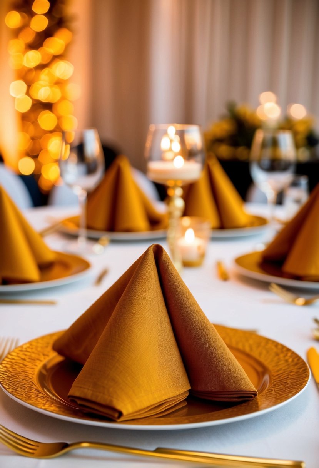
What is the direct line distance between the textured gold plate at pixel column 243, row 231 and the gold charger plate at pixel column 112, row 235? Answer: 29 cm
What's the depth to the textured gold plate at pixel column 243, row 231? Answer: 183 cm
